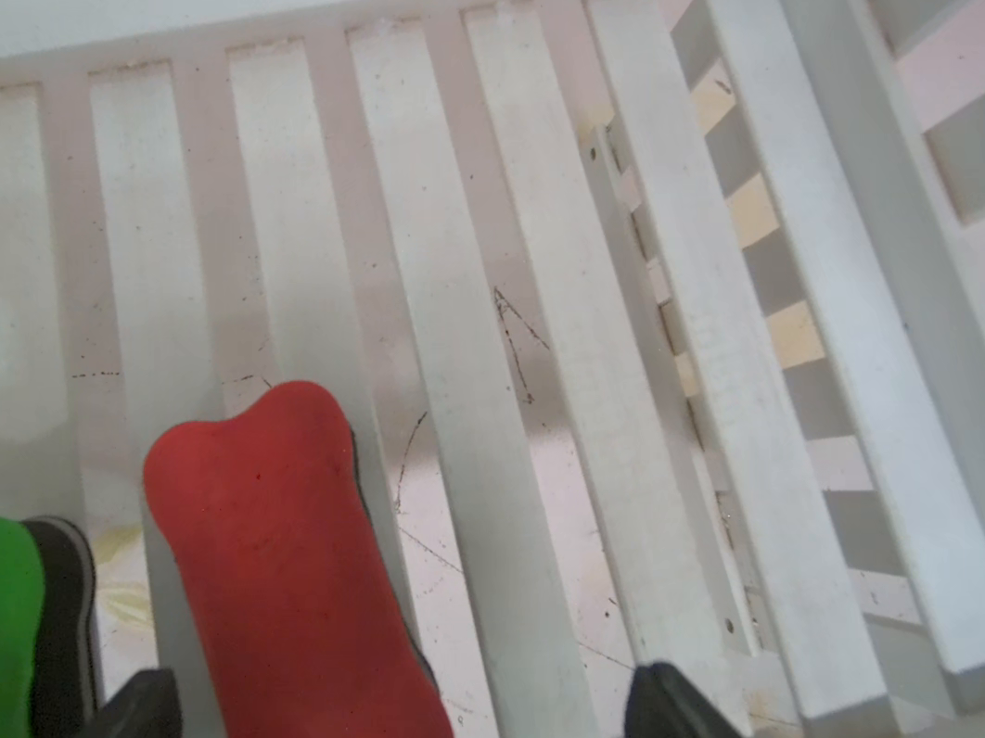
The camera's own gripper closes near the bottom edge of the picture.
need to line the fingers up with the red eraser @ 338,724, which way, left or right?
To line up with the red eraser @ 338,724, the gripper must shift left.
